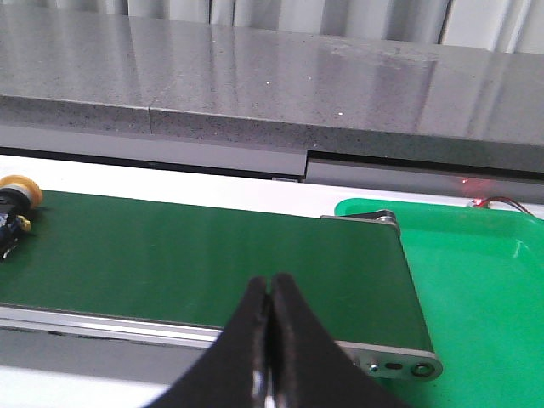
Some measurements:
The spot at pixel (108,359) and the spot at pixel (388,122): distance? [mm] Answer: 456 millimeters
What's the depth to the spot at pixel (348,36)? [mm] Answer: 1094 millimeters
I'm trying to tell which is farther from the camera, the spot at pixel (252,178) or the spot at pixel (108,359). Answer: the spot at pixel (252,178)
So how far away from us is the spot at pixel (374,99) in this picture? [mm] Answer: 673 millimeters
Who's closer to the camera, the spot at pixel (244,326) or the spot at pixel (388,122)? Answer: the spot at pixel (244,326)
